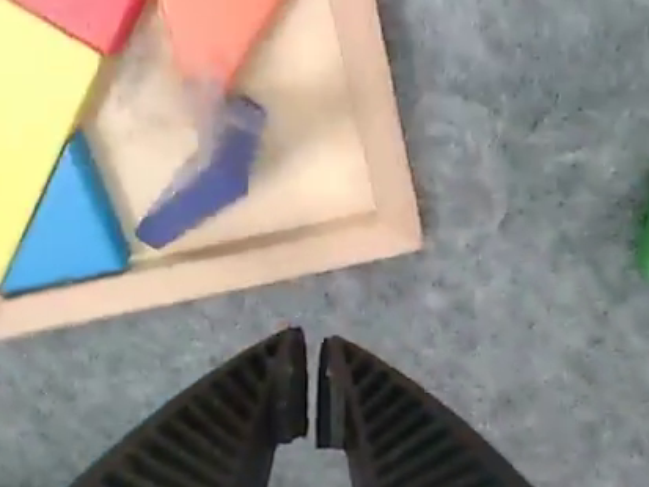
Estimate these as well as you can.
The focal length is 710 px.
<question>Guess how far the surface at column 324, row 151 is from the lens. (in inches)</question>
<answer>7.2 inches</answer>
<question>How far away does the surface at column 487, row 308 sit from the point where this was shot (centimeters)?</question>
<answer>20.1 centimeters</answer>
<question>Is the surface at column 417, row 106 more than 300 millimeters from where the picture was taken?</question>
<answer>no</answer>
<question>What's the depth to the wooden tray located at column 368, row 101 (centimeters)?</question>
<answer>17.2 centimeters</answer>
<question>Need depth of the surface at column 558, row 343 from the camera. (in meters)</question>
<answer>0.205 meters</answer>
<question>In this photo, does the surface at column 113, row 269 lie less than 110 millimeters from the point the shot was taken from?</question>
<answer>no</answer>
